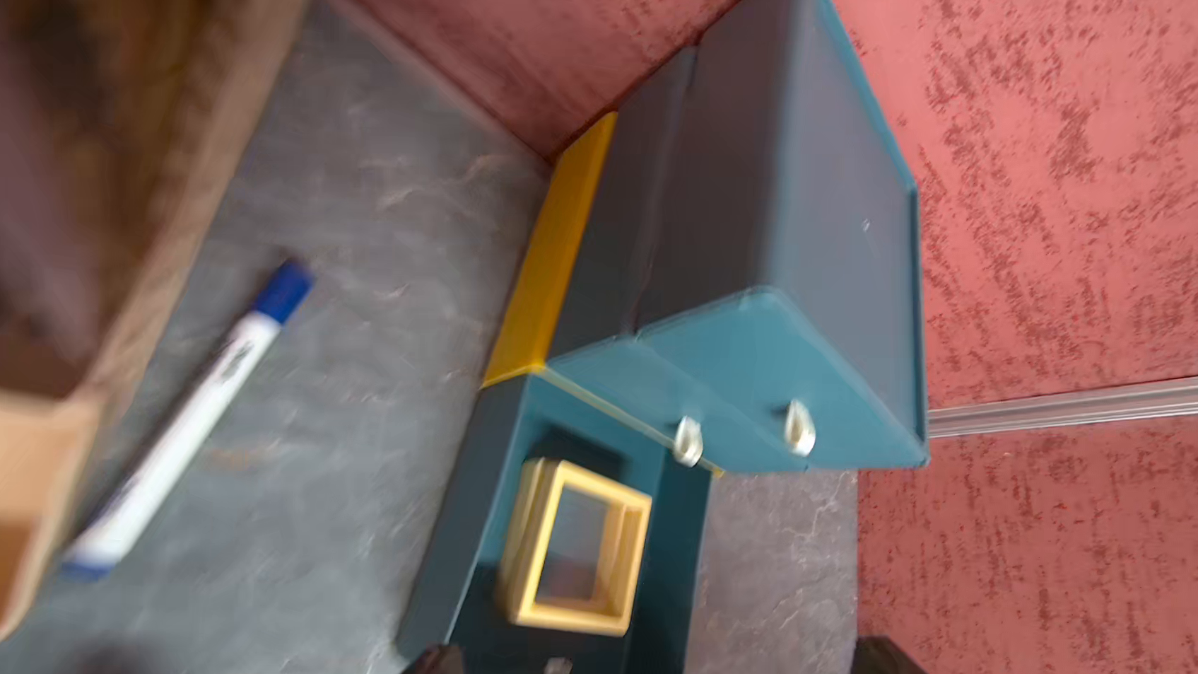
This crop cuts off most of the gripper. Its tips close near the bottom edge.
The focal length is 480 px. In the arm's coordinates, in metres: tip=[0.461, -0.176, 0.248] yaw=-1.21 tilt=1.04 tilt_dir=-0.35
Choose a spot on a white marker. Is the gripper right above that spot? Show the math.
White marker: at (128, 510)
Going straight down, the gripper lands at: (325, 578)
Gap right in the image ≈ -0.076 m
Gap up in the image ≈ 0.031 m
Image right, in the arm's axes = (cos(yaw), sin(yaw)) = (cos(-1.21), sin(-1.21)) = (0.353, -0.936)
Image up, in the arm's axes = (-sin(yaw), cos(yaw)) = (0.936, 0.353)
Move = gap right × image right + gap up × image up = -0.076 × (0.353, -0.936) + 0.031 × (0.936, 0.353) = (0.002, 0.082) m
Target = tip + move = (0.461, -0.176) + (0.002, 0.082) = (0.463, -0.094) m
Length of the move = √(0.002² + 0.082²) = 0.082 m
Lined up (within 0.02 m)? 0.082 ≥ 0.02, so no
